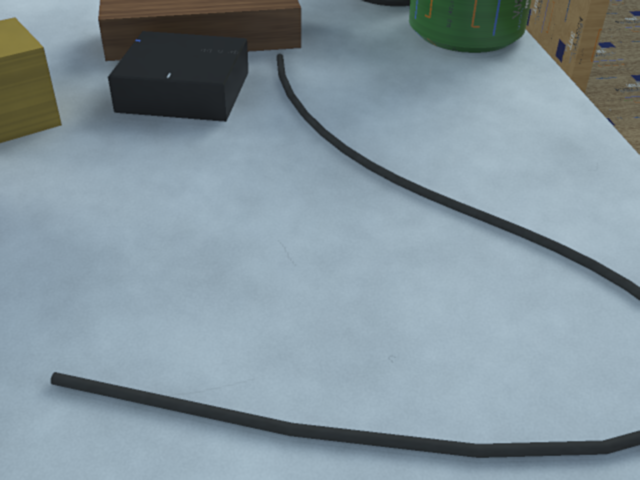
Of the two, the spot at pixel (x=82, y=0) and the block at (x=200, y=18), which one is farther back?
The spot at pixel (x=82, y=0).
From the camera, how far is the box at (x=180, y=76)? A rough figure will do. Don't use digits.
Thirty-eight centimetres.
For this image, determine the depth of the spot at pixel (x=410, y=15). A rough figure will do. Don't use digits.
Forty-seven centimetres.
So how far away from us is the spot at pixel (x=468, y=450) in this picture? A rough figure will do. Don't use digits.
Twenty-three centimetres.
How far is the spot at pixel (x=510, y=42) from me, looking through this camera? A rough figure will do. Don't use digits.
Forty-five centimetres.
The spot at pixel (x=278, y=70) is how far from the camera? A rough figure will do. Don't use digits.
Forty-two centimetres.
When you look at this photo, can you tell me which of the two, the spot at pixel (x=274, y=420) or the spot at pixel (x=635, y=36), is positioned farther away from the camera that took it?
The spot at pixel (x=635, y=36).
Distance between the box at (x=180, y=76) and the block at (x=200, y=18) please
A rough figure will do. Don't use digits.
Seven centimetres.
